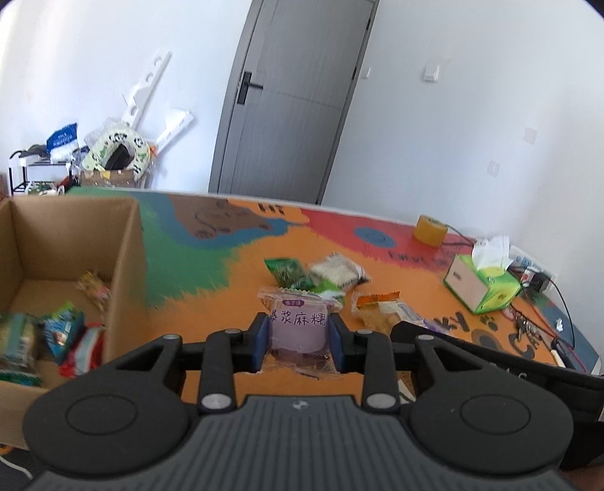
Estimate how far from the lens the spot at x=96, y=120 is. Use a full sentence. Relative to the camera, the spot at x=96, y=120 sits at a depth of 133.7 cm.
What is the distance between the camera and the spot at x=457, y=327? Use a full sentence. The spot at x=457, y=327 appears at a camera distance of 34.2 cm.
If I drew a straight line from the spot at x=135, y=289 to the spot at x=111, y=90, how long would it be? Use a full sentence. The spot at x=135, y=289 and the spot at x=111, y=90 sit about 186.9 cm from each other.
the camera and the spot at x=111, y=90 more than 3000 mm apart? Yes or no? No.
